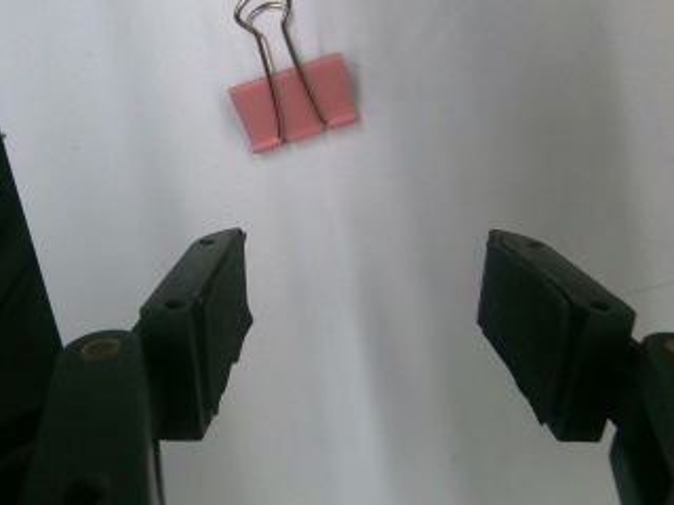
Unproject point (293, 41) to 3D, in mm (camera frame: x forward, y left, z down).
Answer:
(179, 17, -83)

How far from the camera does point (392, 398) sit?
0.189 m

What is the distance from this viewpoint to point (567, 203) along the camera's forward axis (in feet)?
0.594

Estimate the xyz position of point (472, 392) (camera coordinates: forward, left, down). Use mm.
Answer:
(188, -55, 57)

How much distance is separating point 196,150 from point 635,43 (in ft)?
0.573

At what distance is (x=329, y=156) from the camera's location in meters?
0.182

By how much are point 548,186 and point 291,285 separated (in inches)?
4.29

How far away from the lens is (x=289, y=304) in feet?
0.614

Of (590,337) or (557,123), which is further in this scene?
(557,123)

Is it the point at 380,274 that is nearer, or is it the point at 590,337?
the point at 590,337

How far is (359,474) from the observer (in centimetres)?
19.2

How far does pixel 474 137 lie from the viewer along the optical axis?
0.180 meters

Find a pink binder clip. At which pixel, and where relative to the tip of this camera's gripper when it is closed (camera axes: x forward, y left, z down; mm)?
(295, 97), offset (53, 21, -65)

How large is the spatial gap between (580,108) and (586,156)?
0.019 m

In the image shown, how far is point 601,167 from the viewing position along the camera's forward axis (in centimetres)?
18.0

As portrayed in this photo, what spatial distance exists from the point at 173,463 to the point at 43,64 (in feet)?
0.575

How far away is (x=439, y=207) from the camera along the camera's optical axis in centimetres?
18.3

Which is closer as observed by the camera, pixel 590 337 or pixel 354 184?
pixel 590 337
